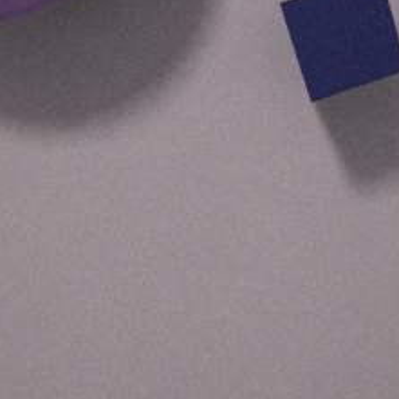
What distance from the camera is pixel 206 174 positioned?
392mm

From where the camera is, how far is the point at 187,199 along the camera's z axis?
39.7cm

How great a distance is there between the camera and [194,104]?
384mm

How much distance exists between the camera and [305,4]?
1.063ft

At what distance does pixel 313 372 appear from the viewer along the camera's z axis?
1.351ft

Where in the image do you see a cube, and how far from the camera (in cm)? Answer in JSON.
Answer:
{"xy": [344, 35], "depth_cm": 32.5}
